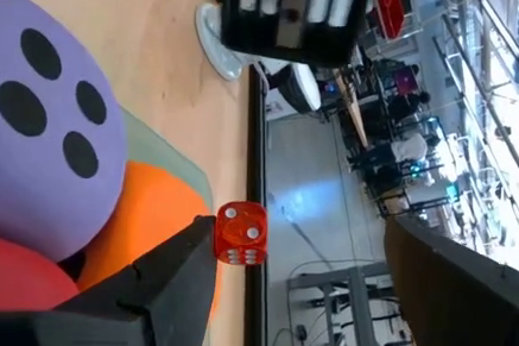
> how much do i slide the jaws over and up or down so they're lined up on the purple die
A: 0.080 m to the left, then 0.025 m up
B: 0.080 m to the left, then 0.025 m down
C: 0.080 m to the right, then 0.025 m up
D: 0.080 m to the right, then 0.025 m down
A
